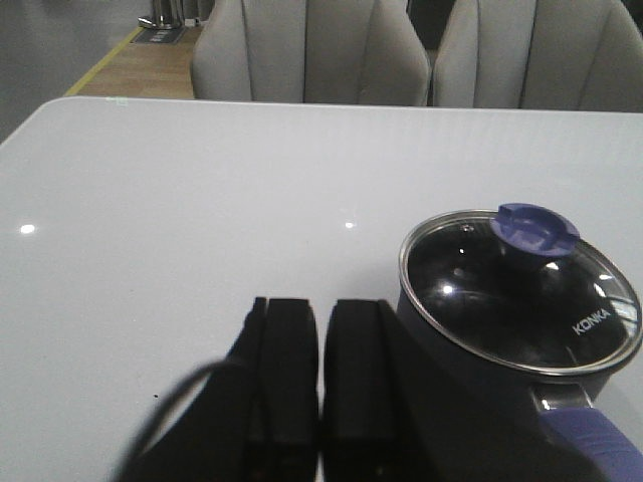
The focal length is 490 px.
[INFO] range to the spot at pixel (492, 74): 111.7 cm
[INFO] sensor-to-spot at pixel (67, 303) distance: 45.1 cm
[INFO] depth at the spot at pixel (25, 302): 44.9 cm
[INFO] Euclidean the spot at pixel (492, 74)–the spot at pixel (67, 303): 99.2 cm
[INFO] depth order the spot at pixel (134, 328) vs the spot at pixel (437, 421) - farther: the spot at pixel (134, 328)
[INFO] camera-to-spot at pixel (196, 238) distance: 53.7 cm
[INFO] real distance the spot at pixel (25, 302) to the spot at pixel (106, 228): 11.9 cm
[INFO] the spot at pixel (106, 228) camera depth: 54.4 cm
